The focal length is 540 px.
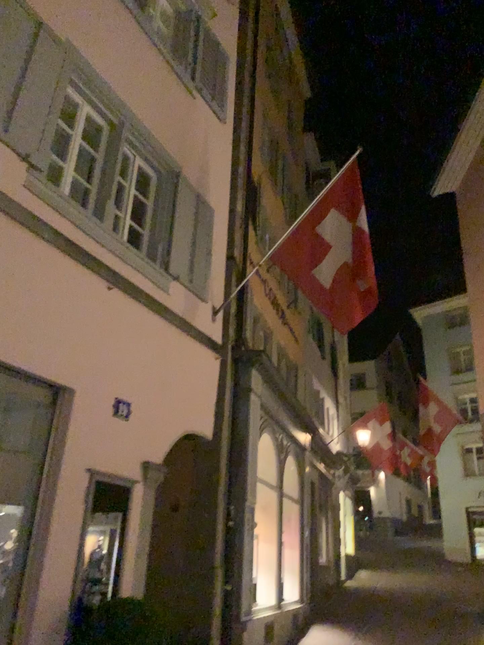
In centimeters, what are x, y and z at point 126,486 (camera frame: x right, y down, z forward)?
(-94, 139, 440)

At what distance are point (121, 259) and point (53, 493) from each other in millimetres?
2027

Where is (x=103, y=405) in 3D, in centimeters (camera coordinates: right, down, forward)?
(-110, 72, 431)

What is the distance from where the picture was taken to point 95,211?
473cm

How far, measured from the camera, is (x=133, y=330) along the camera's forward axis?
4812 mm

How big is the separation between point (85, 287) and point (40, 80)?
1.62m

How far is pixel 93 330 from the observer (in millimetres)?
4340

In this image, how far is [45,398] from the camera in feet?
13.5

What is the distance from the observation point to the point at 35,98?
407 cm

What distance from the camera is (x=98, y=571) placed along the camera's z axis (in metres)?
3.98

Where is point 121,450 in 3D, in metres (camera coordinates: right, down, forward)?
(-0.98, 1.11, 4.41)

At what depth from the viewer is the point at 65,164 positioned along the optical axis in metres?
4.34

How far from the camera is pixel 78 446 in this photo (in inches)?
157

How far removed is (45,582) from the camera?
3.55 metres
